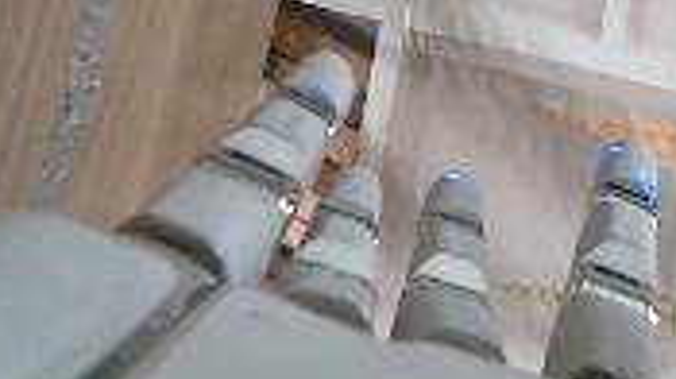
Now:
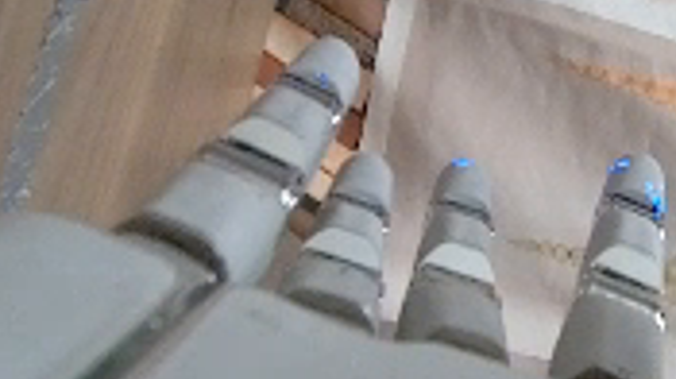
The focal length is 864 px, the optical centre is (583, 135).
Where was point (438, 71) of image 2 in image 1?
[423, 128]
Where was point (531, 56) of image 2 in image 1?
[512, 107]
